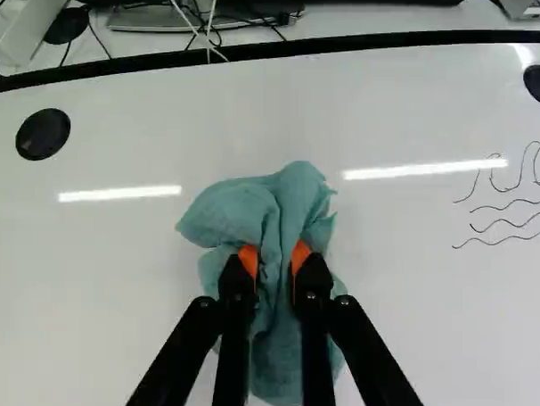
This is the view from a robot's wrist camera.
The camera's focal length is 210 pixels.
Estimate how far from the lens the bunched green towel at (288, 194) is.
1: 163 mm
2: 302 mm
1: 163 mm
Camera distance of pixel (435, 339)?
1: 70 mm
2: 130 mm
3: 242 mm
3: 242 mm
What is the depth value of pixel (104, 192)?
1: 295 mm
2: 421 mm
1: 295 mm
